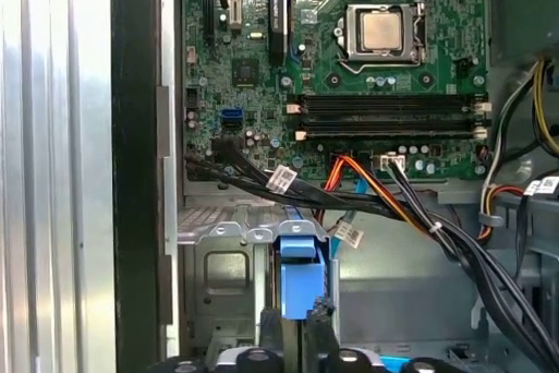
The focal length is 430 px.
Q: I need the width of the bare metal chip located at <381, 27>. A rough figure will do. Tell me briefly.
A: 33 millimetres or so.
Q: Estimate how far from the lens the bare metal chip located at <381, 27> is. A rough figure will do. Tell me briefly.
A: It's about 345 millimetres away.
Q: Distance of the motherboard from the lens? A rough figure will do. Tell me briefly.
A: Close to 348 millimetres.
